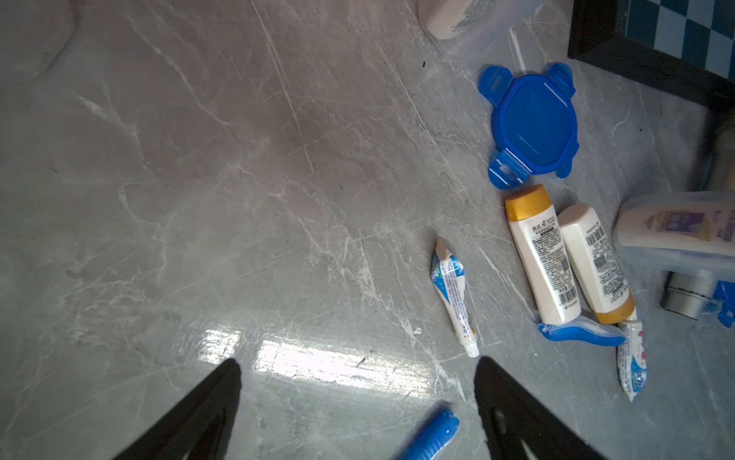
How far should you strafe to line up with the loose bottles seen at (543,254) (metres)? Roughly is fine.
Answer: 0.16 m right
